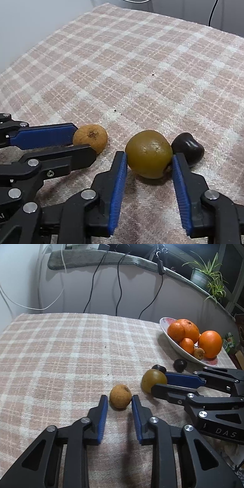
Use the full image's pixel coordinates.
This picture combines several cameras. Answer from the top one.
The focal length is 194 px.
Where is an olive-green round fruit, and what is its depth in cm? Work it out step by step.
Pixel: (148, 153)
Edge pixels: (128, 142), (169, 165)
Span in pixels = √((169 − 128)² + (165 − 142)²) = 47 px
Actual span ≈ 3.0 cm
Distance from the camera = focal length × actual span ÷ span in pixels = 194 × 3.0 ÷ 47 = 12.4 cm
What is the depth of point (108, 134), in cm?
16.2
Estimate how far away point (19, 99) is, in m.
0.212
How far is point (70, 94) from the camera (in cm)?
20.1
